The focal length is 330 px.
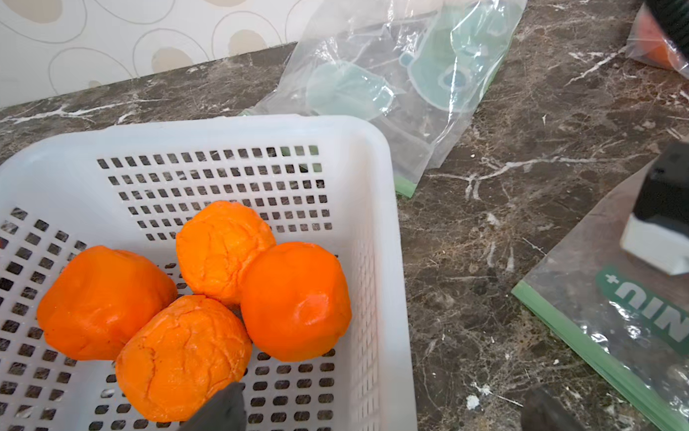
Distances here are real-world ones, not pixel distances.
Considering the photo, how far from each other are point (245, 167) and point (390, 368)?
171 mm

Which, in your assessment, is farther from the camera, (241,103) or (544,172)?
(241,103)

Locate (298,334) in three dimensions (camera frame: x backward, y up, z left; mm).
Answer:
(-196, -65, 26)

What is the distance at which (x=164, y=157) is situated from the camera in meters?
0.255

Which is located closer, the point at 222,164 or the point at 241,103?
the point at 222,164

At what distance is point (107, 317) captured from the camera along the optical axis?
219 mm

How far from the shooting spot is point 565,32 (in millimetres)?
444

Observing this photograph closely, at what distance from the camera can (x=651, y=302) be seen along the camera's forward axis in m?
0.236

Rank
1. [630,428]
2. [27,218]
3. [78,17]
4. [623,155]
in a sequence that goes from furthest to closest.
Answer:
1. [78,17]
2. [623,155]
3. [27,218]
4. [630,428]

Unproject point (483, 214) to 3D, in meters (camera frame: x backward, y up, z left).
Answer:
(-0.301, 0.001, -0.131)

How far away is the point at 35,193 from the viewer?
25.3 centimetres

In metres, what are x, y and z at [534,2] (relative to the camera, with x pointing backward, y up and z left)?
(-0.498, 0.315, -0.300)

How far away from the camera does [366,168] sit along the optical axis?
0.728ft

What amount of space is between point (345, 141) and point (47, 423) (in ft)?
0.845

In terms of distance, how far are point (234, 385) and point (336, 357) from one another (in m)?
0.150

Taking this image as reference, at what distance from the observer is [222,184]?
0.867ft

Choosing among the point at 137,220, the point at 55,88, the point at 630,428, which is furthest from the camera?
the point at 55,88

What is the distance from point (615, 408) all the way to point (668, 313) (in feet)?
0.288

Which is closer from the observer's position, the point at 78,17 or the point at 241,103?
the point at 241,103

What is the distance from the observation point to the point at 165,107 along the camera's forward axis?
449 millimetres

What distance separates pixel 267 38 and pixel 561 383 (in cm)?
55.5

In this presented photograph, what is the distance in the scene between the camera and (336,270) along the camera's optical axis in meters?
0.210

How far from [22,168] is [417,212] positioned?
294mm
